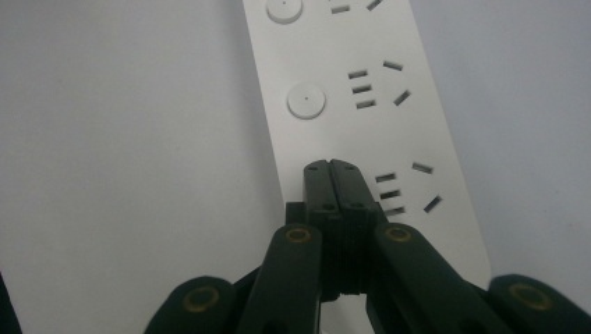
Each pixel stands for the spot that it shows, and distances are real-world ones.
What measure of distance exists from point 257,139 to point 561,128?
147mm

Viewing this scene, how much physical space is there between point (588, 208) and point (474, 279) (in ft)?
0.283

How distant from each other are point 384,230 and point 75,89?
0.549 ft

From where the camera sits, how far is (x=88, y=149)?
149mm

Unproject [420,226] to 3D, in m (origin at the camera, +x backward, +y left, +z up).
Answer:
(-0.107, -0.044, -0.021)

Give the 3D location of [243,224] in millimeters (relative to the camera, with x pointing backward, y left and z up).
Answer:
(-141, 24, -27)

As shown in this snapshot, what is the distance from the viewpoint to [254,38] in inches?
4.84

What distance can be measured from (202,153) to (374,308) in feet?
0.352

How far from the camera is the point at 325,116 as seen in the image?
11.5cm

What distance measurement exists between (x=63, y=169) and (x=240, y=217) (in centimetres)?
9.1

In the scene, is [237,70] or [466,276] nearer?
[466,276]

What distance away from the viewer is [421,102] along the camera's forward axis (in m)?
0.115

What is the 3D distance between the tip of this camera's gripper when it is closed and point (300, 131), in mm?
21

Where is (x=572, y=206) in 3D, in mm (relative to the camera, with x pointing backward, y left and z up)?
(-139, -128, -18)

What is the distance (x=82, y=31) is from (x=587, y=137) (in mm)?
261

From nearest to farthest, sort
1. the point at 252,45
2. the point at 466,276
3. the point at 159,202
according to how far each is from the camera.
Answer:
1. the point at 466,276
2. the point at 252,45
3. the point at 159,202

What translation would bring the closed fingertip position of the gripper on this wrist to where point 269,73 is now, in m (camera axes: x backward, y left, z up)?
(-0.008, 0.019, 0.044)

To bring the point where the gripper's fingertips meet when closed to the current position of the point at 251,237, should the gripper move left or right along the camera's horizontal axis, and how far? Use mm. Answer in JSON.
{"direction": "left", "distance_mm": 29}

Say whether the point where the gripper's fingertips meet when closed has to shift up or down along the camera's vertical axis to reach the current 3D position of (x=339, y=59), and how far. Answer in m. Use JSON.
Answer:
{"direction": "up", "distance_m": 0.049}

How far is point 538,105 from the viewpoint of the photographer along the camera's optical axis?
5.82 inches

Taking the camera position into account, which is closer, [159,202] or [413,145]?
[413,145]

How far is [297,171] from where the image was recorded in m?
0.112

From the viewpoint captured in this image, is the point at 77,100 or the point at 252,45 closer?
the point at 252,45

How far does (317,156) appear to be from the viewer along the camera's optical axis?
0.113 metres

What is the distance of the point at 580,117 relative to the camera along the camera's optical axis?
14.7 centimetres

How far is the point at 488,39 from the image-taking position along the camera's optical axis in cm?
15.4

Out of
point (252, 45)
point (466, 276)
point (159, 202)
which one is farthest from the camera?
point (159, 202)
